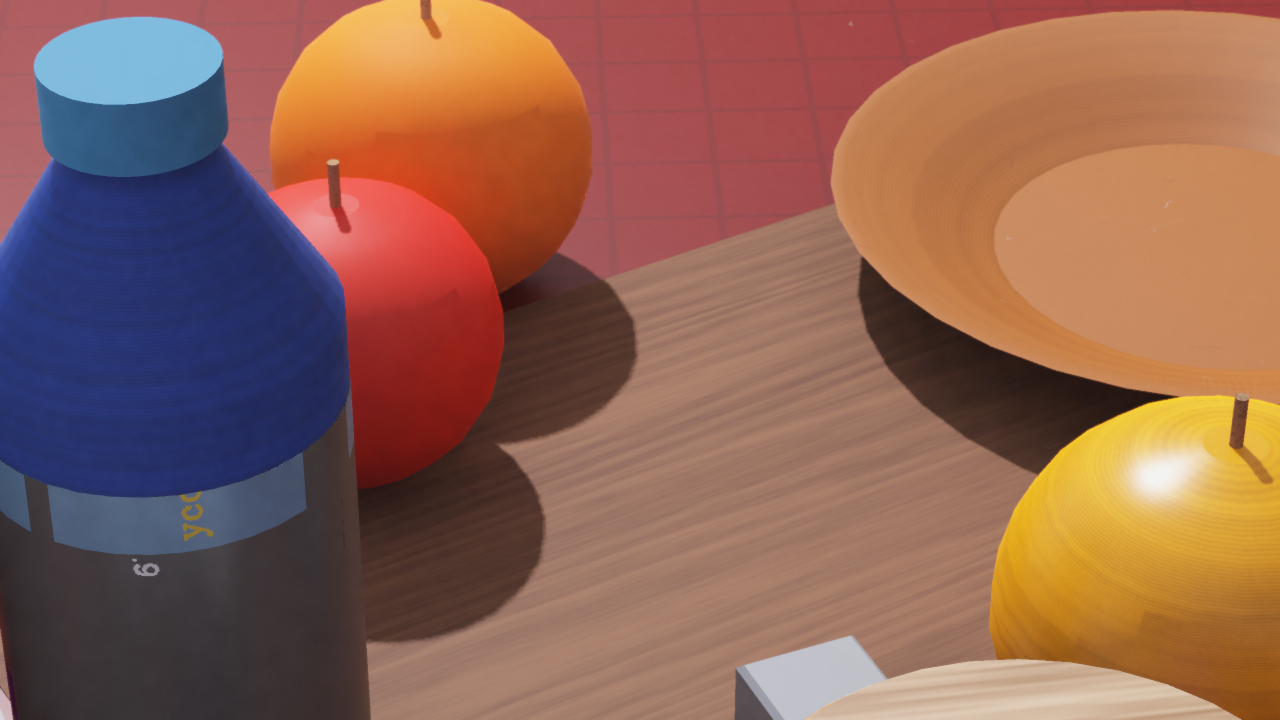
Query: What is the distance between the camera and the bottle @ (170,412)?
1: 50.6 centimetres 2: 107.3 centimetres
Result: 1: 50.6 centimetres
Query: Please tell me the depth of the point at (2,521) as seen from the camera.
1: 53.2 centimetres 2: 36.2 centimetres
Result: 1: 53.2 centimetres
Query: How big is the depth gap between the point at (977,81) and the point at (1140,467)?
1: 11.6 centimetres 2: 23.8 centimetres
Result: 2: 23.8 centimetres
Query: From where this photo was taken, how far away is the point at (551,533)?
1: 7.0 centimetres 2: 66.3 centimetres 3: 14.8 centimetres 4: 31.3 centimetres
Result: 2: 66.3 centimetres
Query: Report the depth value at the point at (337,351).
1: 81.4 centimetres 2: 22.3 centimetres 3: 34.3 centimetres 4: 52.8 centimetres
Result: 4: 52.8 centimetres
